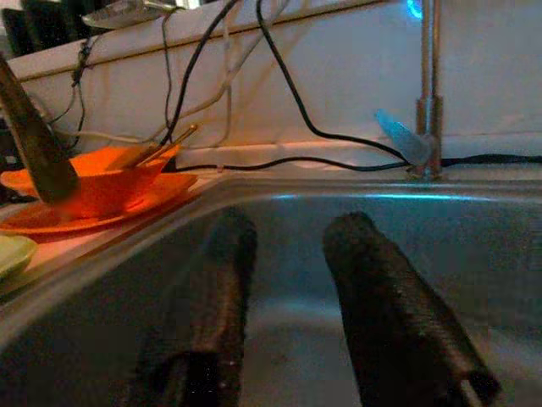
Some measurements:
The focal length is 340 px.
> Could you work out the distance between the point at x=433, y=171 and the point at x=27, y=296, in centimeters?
Estimated: 38.2 cm.
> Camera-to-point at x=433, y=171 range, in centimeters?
36.2 cm from the camera.
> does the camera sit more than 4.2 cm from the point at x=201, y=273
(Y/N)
Y.
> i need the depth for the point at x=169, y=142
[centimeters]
I'd estimate 55.9 cm.
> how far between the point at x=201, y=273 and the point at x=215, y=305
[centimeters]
Looks like 0.9 cm.
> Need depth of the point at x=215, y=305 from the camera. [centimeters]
Depth: 6.2 cm.
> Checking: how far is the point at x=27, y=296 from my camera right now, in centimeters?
I'd say 24.4 cm.
